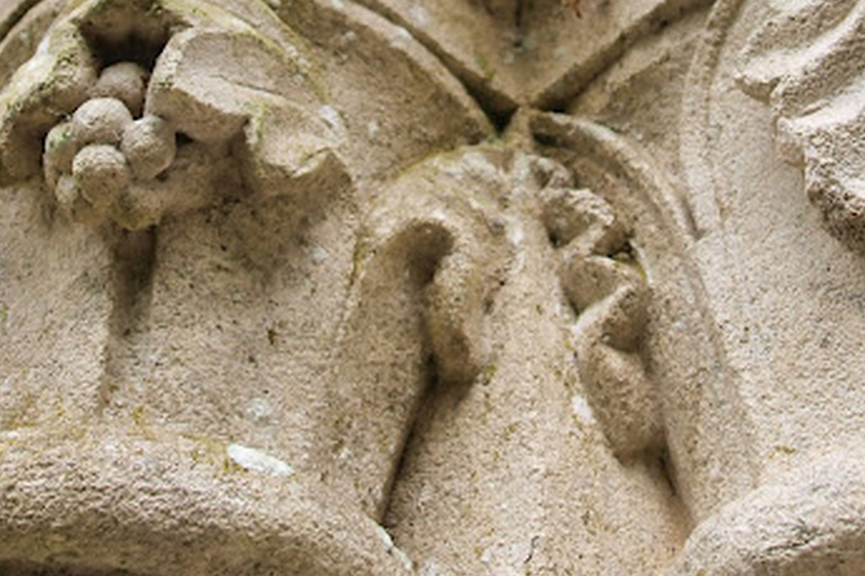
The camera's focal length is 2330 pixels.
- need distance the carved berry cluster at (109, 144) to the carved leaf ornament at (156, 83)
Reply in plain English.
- Looks like 3.2 cm.
